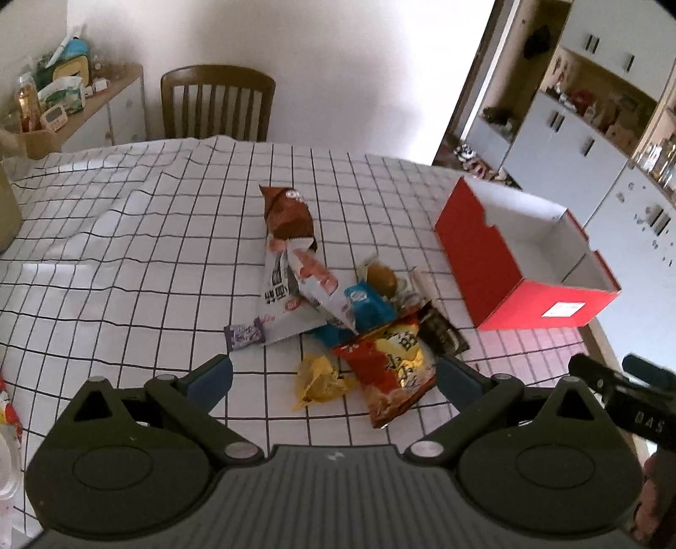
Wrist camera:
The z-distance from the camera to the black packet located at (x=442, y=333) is 34.0 cm.
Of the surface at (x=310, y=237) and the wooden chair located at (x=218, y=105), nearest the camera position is the surface at (x=310, y=237).
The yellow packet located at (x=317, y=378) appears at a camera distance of 26.8 cm.
